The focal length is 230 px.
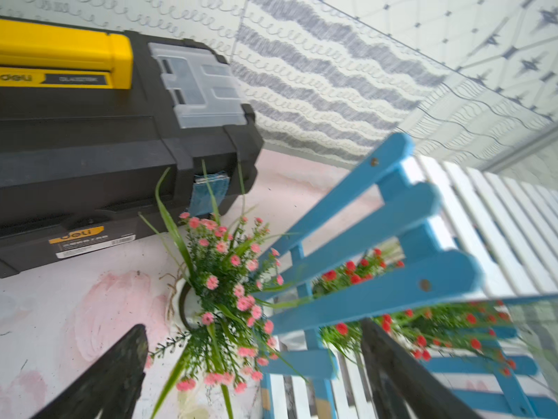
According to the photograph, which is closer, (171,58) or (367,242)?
(367,242)

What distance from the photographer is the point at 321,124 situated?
553 mm

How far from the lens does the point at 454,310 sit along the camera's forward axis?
1.018ft

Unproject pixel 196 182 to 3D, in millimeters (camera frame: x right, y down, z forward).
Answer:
(-94, -29, 254)

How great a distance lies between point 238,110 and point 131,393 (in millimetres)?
261

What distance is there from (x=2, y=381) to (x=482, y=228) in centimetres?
45.1

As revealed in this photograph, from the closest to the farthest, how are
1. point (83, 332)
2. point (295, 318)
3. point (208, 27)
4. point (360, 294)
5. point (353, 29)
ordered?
point (360, 294)
point (295, 318)
point (83, 332)
point (208, 27)
point (353, 29)

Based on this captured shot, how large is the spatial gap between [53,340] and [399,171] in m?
0.38

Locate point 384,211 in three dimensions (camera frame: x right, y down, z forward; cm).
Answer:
(6.9, 0.1, 16.4)

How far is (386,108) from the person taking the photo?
1.767 ft

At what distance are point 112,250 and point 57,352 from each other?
4.61 inches

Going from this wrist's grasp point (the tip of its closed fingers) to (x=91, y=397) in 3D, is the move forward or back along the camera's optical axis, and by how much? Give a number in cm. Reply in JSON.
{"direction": "back", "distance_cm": 3.6}

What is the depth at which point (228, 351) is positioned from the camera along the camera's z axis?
19.1cm

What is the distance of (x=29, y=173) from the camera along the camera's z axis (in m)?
0.16

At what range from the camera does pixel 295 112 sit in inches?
20.25

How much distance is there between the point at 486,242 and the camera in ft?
0.60

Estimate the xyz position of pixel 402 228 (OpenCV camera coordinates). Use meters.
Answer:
(0.075, 0.011, 0.153)

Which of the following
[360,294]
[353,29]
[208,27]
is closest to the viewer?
[360,294]

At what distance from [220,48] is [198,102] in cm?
19.7

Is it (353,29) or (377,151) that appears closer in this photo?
(377,151)

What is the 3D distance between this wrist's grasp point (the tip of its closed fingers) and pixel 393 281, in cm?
9.8

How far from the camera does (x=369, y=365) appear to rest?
0.10m

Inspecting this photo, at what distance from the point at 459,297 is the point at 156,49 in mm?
351

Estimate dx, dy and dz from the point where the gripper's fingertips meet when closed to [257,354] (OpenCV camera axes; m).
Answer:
(-0.010, 0.067, 0.106)

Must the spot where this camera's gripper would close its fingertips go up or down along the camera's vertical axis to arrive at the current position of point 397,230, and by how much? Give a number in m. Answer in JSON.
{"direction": "up", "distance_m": 0.036}

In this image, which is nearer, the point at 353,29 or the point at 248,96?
the point at 353,29

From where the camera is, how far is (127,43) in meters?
0.19
